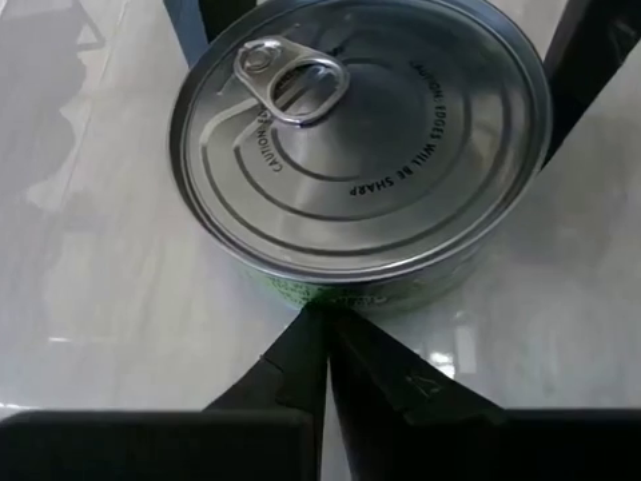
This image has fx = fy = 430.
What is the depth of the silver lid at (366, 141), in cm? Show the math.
Actual span: about 8.5 cm
Edges: (171, 141), (546, 141)
Span in pixels = 546 - 171 = 375 px
Distance from the camera = focal length * actual span / span in pixels = 430 * 8.5 / 375 = 9.7 cm
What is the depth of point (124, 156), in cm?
16.5
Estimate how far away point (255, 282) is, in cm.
12.6
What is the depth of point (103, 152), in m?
0.168
